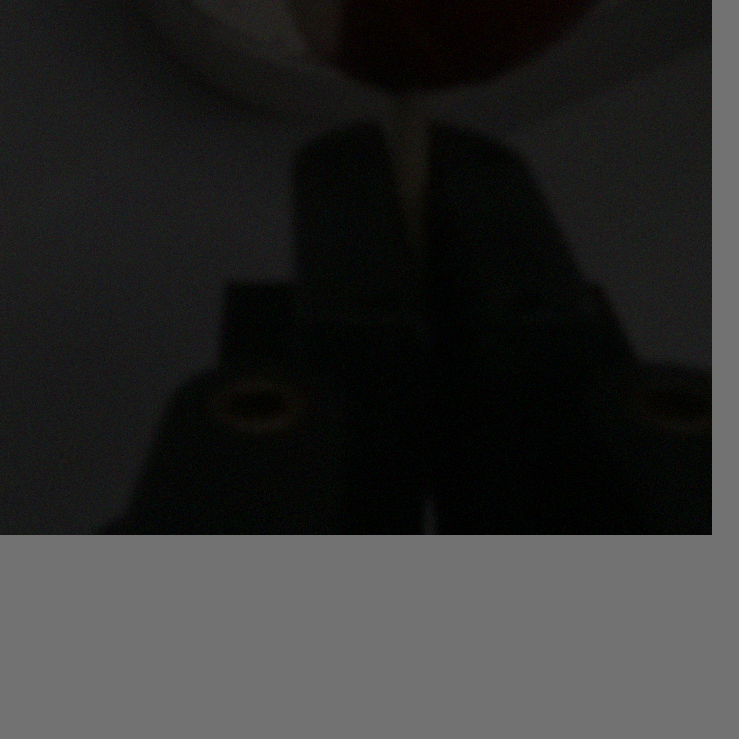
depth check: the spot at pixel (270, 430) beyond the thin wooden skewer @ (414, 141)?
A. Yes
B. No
B
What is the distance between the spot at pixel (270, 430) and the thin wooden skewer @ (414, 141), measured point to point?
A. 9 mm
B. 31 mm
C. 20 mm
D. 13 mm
B
